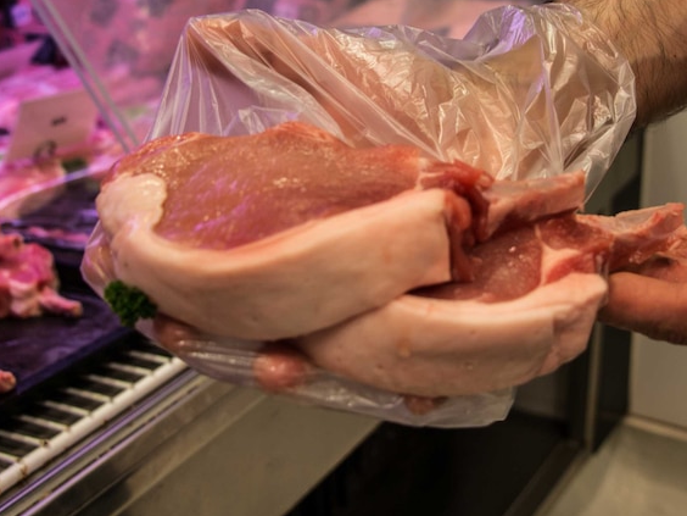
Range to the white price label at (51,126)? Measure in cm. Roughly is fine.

106 centimeters.

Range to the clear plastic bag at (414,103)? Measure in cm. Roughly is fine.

71 centimeters.

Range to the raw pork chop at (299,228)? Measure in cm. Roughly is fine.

59 centimeters.

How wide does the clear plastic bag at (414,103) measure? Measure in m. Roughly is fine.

0.20 meters.

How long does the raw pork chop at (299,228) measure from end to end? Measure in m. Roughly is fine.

0.21 meters.

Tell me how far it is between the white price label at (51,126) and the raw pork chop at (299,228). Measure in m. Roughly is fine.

0.53 meters.

